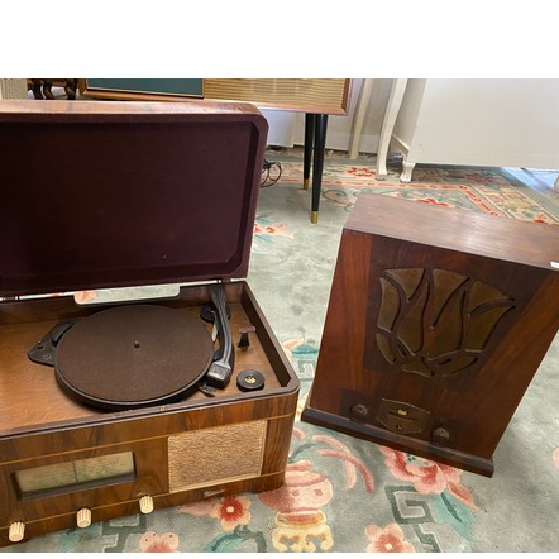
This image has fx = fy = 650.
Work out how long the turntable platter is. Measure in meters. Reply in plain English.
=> I'd put the turntable platter at 0.231 m.
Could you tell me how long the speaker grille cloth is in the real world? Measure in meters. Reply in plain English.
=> It's about 0.143 m long.
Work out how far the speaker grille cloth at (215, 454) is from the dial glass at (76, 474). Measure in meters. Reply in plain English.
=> Estimated: 0.196 m.
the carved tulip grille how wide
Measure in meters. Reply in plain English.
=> Approximately 0.211 m.
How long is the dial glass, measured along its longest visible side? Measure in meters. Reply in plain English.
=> Around 0.165 m long.
